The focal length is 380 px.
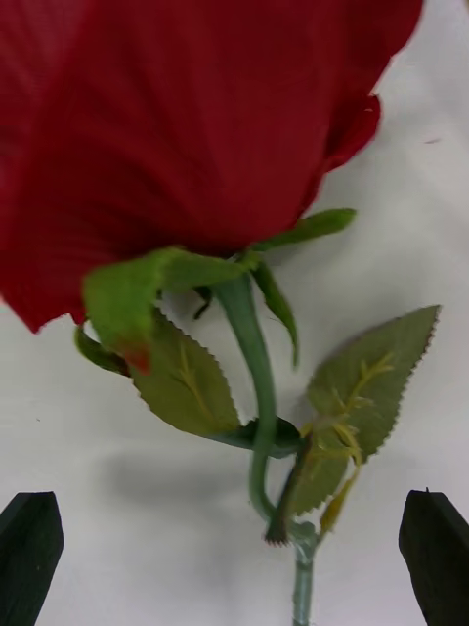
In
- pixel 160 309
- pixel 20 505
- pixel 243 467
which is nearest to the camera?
pixel 20 505

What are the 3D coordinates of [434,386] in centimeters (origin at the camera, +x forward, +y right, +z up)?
(13.1, 7.0, -2.5)

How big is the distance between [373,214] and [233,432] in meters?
0.074

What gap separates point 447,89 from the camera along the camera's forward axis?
104 millimetres

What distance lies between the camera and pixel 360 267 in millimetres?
117

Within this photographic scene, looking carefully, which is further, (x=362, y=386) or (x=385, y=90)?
(x=362, y=386)

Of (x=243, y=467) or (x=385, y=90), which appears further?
(x=243, y=467)

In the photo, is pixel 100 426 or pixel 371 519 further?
pixel 371 519

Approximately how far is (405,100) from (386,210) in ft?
0.097

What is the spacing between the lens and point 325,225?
101mm

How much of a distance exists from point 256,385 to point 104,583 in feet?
0.387

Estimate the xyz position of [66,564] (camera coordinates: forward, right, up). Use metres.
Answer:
(0.140, -0.061, -0.093)

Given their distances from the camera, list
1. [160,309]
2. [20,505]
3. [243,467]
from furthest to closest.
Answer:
[243,467]
[160,309]
[20,505]

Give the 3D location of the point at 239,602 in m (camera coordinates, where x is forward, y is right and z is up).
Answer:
(0.153, 0.003, -0.117)

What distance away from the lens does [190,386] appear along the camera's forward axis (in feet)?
0.329

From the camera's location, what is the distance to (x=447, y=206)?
0.114 meters

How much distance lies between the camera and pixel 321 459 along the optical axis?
0.337ft

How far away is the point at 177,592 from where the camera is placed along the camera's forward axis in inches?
5.85

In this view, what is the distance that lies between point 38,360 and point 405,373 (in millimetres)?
117

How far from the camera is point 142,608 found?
150mm

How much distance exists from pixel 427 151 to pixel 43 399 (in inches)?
5.42

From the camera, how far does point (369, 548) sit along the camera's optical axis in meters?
0.150

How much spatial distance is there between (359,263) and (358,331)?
22 millimetres
